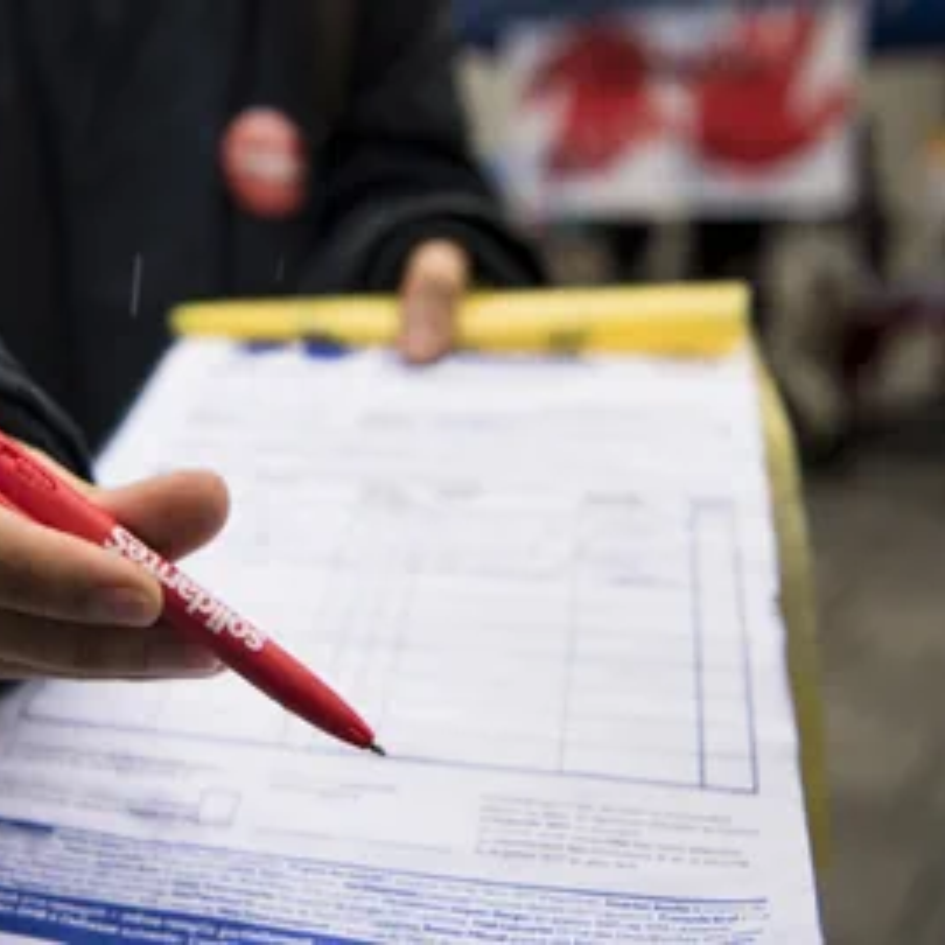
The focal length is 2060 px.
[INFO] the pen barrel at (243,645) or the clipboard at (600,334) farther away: the clipboard
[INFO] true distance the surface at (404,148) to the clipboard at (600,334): 13.1 centimeters
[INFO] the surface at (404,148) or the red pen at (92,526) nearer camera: the red pen at (92,526)
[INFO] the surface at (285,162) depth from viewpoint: 71.4 centimeters
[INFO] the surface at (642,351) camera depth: 67.8 centimeters
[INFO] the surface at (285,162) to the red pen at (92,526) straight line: 26.2 centimeters
